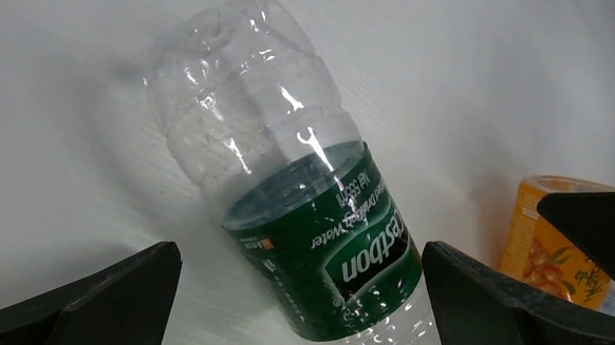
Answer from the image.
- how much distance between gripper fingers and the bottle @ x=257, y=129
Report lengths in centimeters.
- Approximately 4.5 centimeters.
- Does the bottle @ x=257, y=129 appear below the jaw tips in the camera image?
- No.
